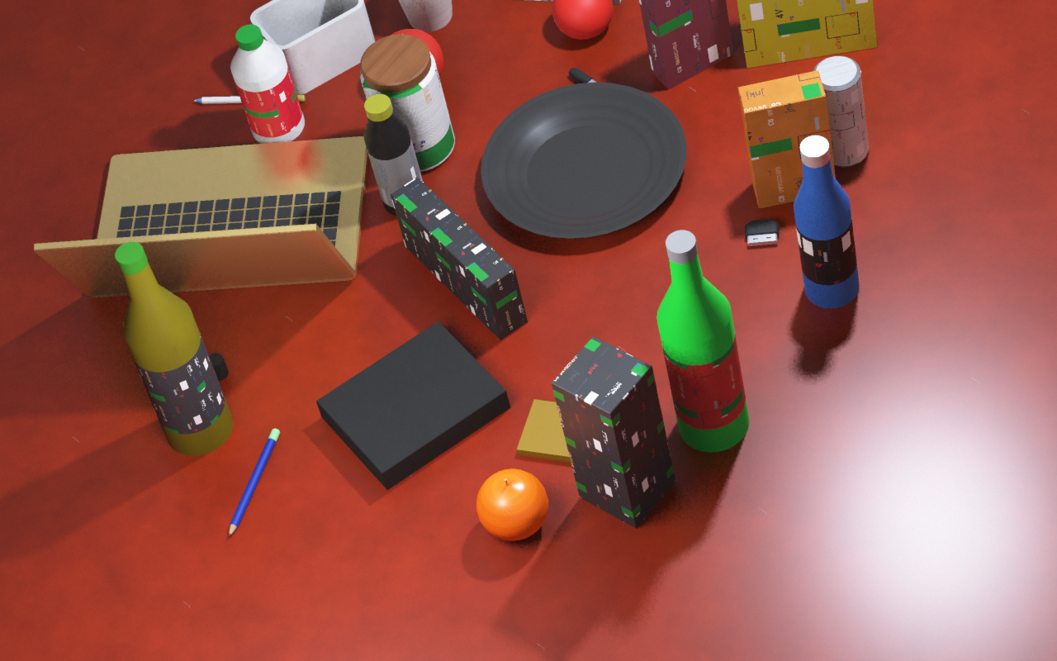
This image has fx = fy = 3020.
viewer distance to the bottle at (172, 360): 10.4 ft
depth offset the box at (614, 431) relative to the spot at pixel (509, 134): -1.6 ft
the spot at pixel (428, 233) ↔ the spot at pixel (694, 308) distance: 1.4 ft
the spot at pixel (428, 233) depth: 10.9 ft
